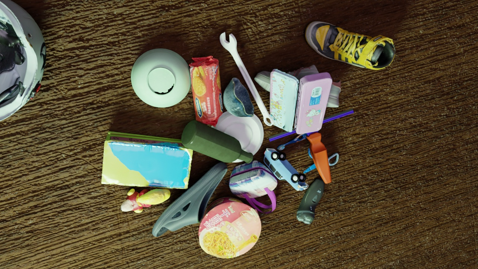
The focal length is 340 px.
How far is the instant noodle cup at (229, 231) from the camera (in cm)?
99.1
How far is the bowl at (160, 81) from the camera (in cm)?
84.1
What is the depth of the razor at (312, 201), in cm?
103.6
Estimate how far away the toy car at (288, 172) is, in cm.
94.7
